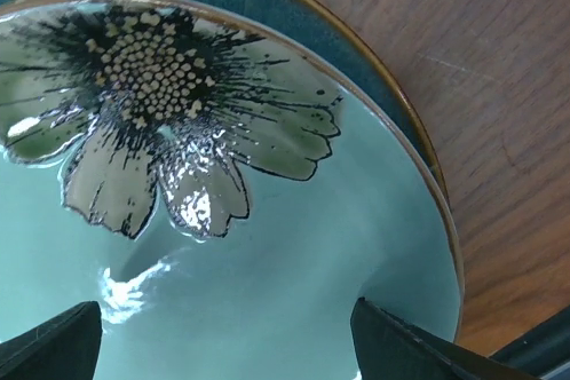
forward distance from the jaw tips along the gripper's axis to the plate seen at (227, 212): 2 cm
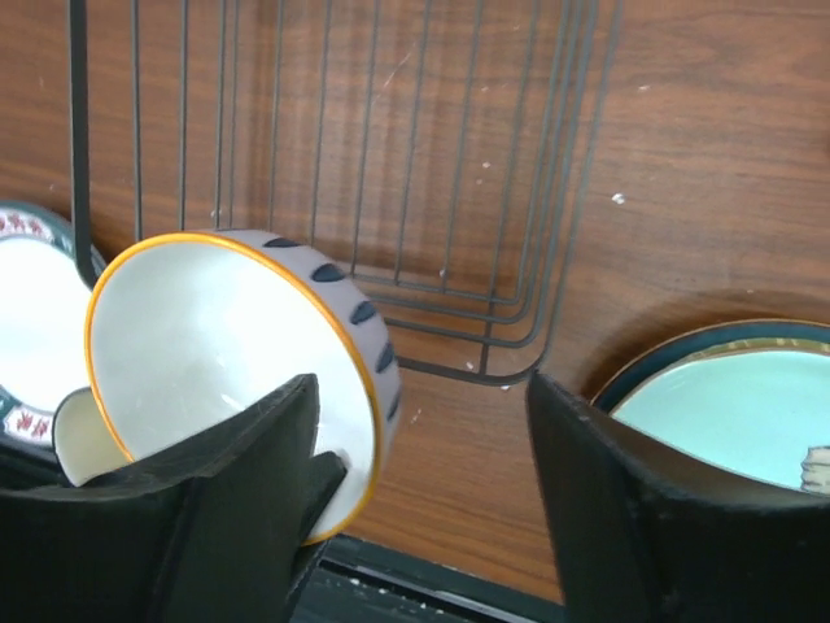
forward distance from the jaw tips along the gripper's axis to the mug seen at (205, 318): 4 cm
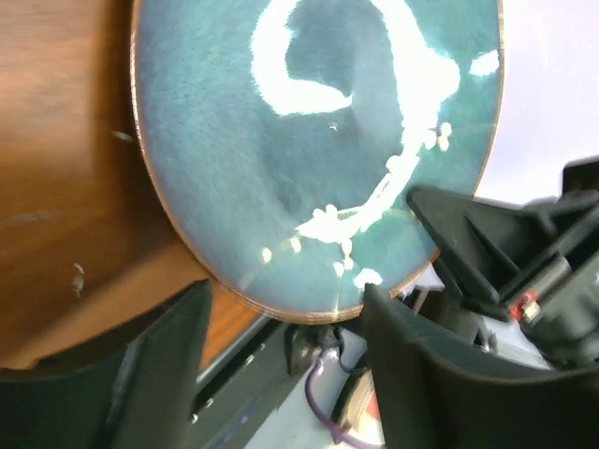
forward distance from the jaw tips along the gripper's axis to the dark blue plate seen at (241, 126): 6 cm
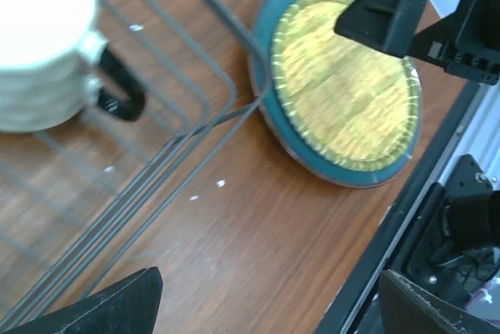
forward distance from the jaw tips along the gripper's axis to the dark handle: 12 cm
